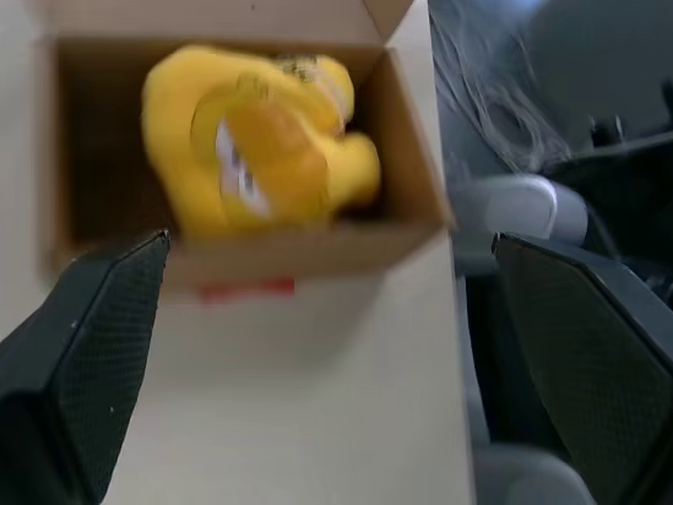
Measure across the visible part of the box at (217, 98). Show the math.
Physical size ≈ 15.4 cm
Endpoints: (42, 104), (407, 92)
Size in pixels = √((407 - 42)² + (104 - 92)²) = 365 px
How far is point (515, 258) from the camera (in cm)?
9.5
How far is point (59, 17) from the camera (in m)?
0.238
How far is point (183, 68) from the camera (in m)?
0.192
